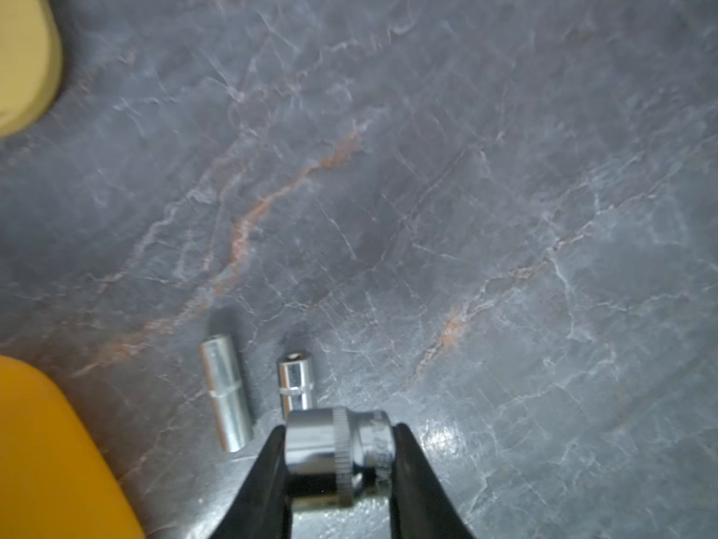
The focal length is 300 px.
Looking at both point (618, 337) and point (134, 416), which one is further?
point (618, 337)

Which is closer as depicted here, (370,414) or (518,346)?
(370,414)

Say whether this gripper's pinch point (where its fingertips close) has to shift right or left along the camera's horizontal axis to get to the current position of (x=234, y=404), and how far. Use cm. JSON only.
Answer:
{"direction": "left", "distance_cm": 5.1}

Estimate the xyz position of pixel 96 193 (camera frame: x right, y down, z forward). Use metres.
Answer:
(-0.126, -0.034, 0.136)

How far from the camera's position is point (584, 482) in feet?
0.545

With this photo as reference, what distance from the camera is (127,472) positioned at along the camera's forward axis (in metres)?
0.139

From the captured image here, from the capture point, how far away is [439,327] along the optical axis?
156 mm

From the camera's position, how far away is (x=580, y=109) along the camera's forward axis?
0.163 metres

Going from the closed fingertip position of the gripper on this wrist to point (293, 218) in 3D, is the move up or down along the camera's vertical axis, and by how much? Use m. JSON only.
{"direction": "up", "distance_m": 0.074}

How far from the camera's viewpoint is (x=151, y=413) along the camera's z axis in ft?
0.460

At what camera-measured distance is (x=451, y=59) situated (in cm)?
15.4

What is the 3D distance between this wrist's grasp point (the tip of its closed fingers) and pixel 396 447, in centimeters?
2.0

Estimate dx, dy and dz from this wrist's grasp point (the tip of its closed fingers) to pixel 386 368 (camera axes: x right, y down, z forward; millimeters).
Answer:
(19, -4, 58)

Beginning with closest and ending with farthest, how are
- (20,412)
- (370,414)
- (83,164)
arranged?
(370,414), (20,412), (83,164)

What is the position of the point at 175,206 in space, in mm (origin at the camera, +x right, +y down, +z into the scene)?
(-89, -28, 140)

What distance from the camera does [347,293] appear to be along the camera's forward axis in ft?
0.493

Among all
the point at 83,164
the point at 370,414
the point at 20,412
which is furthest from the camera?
the point at 83,164

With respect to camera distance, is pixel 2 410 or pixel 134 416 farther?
pixel 134 416

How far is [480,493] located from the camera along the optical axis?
160 mm

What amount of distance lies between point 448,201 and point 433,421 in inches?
4.12

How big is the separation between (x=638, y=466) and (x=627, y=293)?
8.6 cm

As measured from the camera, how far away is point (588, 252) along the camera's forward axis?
0.164 meters

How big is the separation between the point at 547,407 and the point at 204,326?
0.586 ft

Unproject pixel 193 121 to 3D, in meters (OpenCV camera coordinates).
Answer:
(-0.081, -0.067, 0.140)

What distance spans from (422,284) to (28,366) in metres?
0.189

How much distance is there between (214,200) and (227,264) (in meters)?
0.030

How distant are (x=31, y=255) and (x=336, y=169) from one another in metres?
0.151
